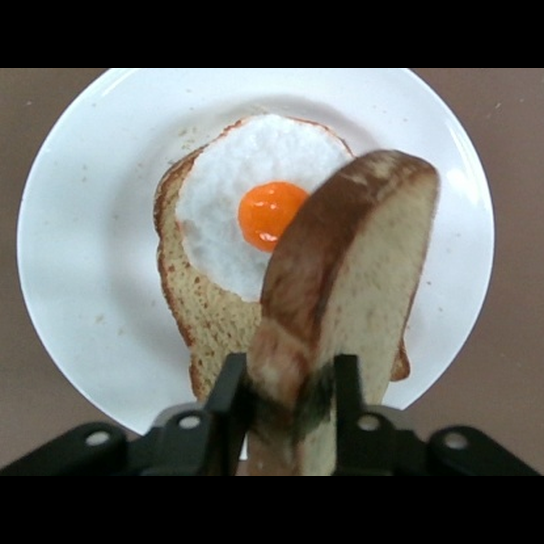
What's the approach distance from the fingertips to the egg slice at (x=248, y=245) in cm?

8 centimetres.

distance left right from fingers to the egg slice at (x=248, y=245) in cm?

3 centimetres to the left.

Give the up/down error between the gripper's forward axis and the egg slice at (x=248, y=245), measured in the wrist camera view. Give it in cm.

3 centimetres up.

